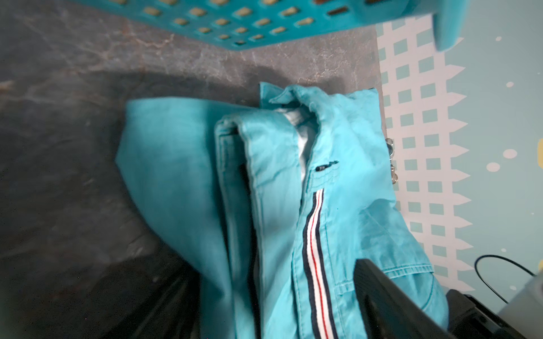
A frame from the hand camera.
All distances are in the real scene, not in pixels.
Operator: How much distance lies between pixel (450,117) and pixel (61,106), point to point? Roughly is fine.
Robot: Approx. 0.65 meters
Operator: Please identify which of pixel (450,117) and pixel (279,19) is nearest the camera.
Robot: Pixel (279,19)
Operator: Estimate depth: pixel (159,323). Roughly is fine.
Robot: Approx. 0.07 meters
